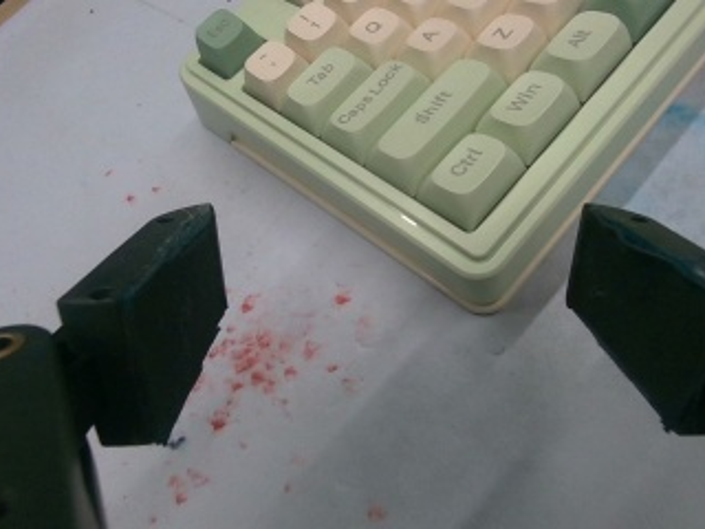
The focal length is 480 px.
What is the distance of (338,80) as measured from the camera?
0.14 m

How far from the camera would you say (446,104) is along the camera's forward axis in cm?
12.5

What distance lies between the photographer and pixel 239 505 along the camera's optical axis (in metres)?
0.13

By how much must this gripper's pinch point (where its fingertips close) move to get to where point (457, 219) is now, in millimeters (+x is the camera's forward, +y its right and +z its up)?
(9, 16, 7)

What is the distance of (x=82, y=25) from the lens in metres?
0.29

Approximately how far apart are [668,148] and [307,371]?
4.71 inches

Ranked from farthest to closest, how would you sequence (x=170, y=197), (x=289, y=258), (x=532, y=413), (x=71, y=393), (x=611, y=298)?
(x=170, y=197), (x=289, y=258), (x=532, y=413), (x=611, y=298), (x=71, y=393)

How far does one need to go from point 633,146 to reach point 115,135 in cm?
21.1

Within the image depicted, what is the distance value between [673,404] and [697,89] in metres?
0.11

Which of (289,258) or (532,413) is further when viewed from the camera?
(289,258)

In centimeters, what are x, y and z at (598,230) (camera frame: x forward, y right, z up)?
(9.1, 4.8, 0.7)

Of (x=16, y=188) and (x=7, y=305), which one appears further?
(x=16, y=188)

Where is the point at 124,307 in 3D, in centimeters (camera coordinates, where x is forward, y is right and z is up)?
(7.1, -3.3, -0.6)

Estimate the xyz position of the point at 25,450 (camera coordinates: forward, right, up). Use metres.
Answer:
(0.054, -0.036, -0.020)

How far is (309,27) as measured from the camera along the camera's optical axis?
0.15m

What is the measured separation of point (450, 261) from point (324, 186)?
1.82 inches

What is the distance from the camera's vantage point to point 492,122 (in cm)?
11.9

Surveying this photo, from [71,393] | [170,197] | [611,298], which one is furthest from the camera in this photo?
[170,197]

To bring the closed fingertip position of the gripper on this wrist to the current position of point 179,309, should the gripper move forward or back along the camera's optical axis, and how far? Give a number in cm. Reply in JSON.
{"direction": "back", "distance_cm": 2.0}

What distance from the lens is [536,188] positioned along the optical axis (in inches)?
4.49

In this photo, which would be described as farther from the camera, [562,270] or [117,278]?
[562,270]

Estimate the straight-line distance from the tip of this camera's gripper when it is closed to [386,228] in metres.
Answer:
0.02

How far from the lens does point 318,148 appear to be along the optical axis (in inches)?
5.49

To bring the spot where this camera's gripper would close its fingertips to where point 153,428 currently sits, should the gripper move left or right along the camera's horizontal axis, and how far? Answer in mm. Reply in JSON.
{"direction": "left", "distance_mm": 41}

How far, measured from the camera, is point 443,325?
0.425 ft

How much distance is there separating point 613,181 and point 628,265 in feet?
0.19

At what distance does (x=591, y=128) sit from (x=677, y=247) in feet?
0.16
